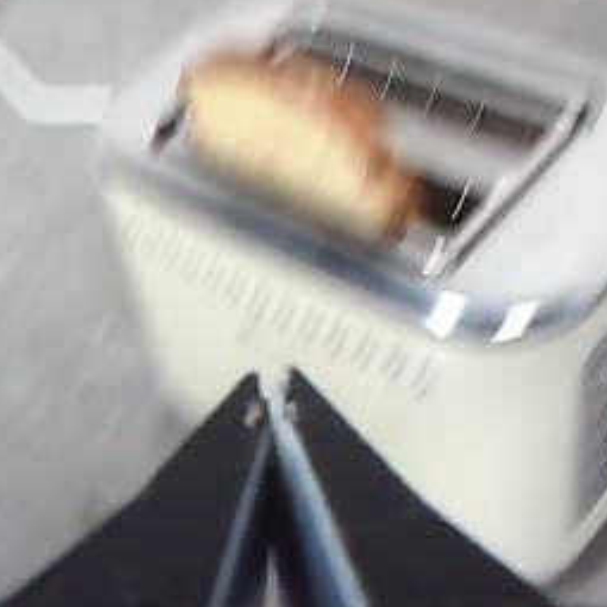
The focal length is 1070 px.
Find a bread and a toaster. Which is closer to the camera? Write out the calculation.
Bread: pixel (298, 134), depth ≈ 41.7 cm
Toaster: pixel (479, 339), depth ≈ 37.5 cm
Comparison: 37.5 < 41.7
Closer to the camera: toaster
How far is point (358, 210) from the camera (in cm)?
41.7
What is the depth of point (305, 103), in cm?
40.9
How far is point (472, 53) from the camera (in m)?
0.484
